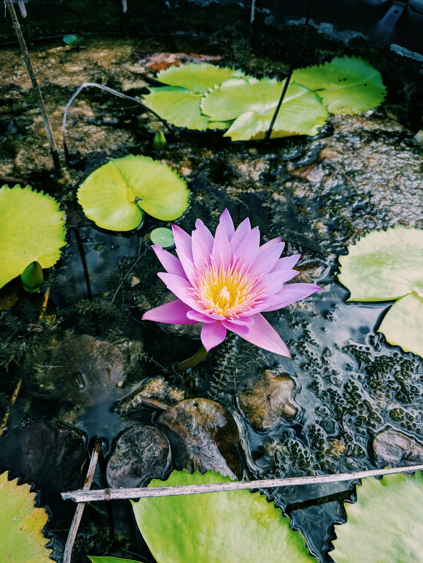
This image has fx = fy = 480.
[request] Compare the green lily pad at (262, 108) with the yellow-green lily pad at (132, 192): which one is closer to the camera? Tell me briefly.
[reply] The yellow-green lily pad sits closer.
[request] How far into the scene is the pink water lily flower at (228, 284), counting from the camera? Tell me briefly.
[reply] That's 39.9 centimetres.
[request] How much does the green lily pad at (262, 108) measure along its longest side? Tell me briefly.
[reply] Somewhere around 16.6 centimetres.
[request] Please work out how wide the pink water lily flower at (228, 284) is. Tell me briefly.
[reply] About 12.6 centimetres across.
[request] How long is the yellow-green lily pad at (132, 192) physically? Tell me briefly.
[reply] 12.3 centimetres.
